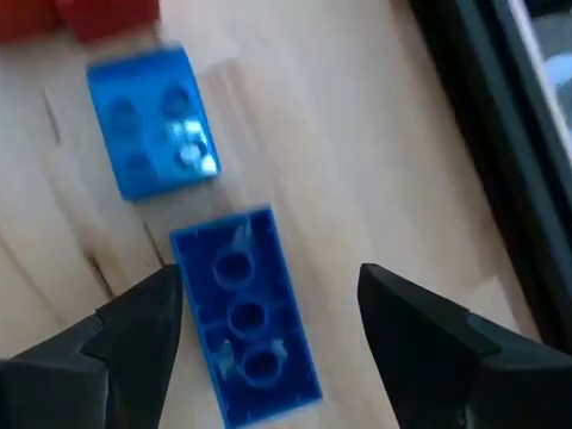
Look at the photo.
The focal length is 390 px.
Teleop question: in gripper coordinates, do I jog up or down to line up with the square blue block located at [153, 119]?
You'd move up.
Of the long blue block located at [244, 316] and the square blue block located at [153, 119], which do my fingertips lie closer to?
It's the long blue block that's closer.
